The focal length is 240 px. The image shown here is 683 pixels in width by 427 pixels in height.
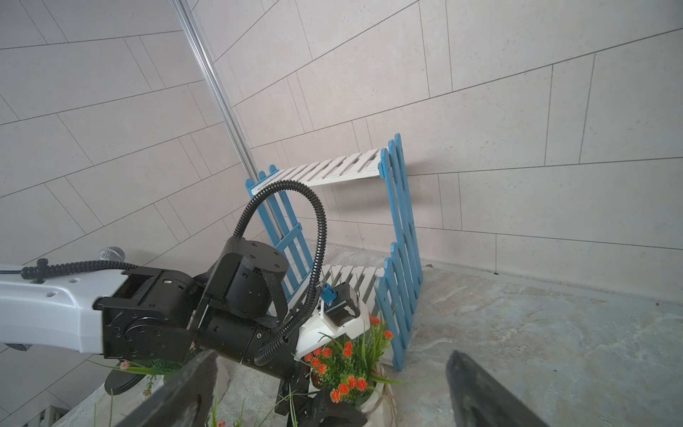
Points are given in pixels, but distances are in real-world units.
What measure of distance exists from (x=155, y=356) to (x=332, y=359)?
172 millimetres

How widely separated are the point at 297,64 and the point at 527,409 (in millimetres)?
663

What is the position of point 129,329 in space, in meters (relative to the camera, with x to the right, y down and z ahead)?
(-0.176, 0.084, 0.208)

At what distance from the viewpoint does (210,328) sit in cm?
22.4

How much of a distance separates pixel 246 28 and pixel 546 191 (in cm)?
74.4

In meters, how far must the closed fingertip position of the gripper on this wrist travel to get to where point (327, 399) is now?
0.196

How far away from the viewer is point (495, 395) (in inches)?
2.73

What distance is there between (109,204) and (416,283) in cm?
80.4

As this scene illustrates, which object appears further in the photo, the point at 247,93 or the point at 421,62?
the point at 247,93

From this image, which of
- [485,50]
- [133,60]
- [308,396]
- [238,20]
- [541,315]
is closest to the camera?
[308,396]

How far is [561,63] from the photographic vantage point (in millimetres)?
315

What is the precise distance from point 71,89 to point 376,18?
0.736 meters

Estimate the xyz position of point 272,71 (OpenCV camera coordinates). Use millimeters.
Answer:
(-156, -379, 630)

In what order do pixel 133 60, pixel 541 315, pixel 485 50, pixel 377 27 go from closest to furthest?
pixel 485 50, pixel 541 315, pixel 377 27, pixel 133 60

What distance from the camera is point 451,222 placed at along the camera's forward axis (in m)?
0.515

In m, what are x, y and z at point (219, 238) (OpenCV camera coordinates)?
(-0.401, 0.045, 0.855)

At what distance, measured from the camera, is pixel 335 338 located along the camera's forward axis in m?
0.255

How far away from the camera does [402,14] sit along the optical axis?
15.63 inches

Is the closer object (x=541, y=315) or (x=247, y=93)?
(x=541, y=315)

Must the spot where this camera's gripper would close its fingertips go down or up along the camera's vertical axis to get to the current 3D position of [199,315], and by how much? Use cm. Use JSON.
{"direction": "down", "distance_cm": 2.6}

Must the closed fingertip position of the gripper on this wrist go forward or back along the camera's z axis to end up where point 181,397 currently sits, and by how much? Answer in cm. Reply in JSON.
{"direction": "back", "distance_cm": 2.3}

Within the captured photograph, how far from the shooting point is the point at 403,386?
0.363 m

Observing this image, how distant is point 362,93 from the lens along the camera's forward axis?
0.504 meters

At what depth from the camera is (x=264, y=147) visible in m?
0.807

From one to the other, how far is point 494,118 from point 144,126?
0.864 meters

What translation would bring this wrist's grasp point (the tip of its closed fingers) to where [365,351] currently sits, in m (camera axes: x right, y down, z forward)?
(0.039, 0.087, 0.185)

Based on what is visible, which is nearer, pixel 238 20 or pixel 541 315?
pixel 541 315
